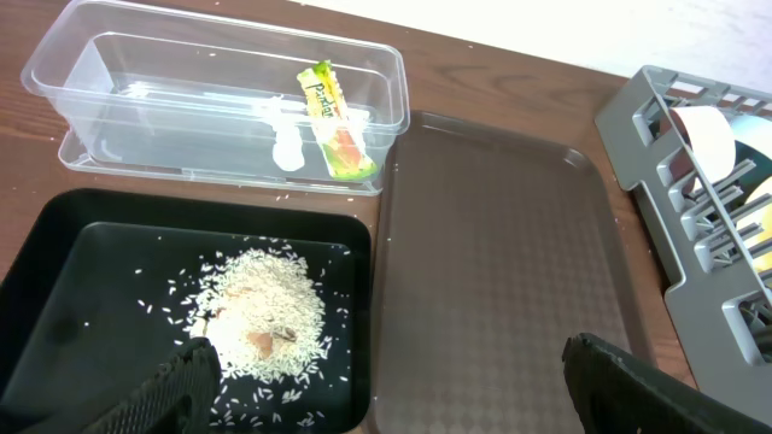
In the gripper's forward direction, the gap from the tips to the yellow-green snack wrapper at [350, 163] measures 32.5 cm.
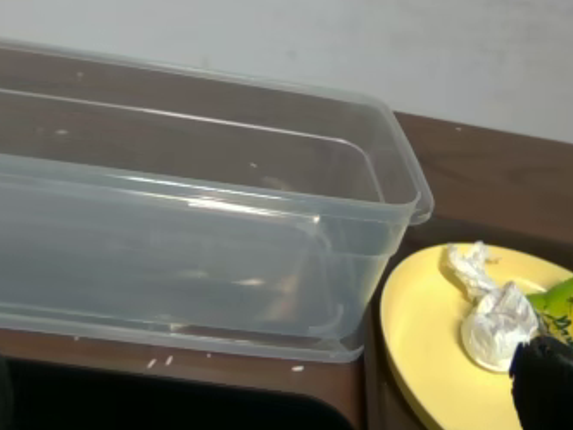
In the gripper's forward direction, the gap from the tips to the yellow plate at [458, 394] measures 14.6 cm.
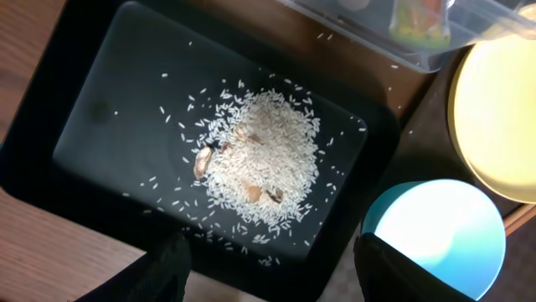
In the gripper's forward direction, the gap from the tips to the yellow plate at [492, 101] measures 19.0 cm.
